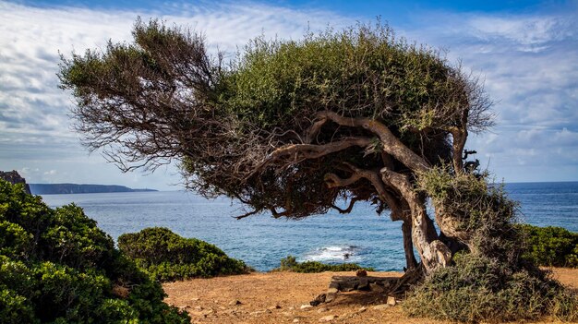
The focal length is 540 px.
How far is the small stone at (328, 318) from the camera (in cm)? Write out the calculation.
Edges: (319, 320), (336, 316)
True size ≈ 37.8 cm
Size in pixels = sqrt((336 - 319)^2 + (320 - 316)^2) = 17 px
Distance = focal length * true size / size in pixels = 540 * 37.8 / 17 = 1200.7 cm
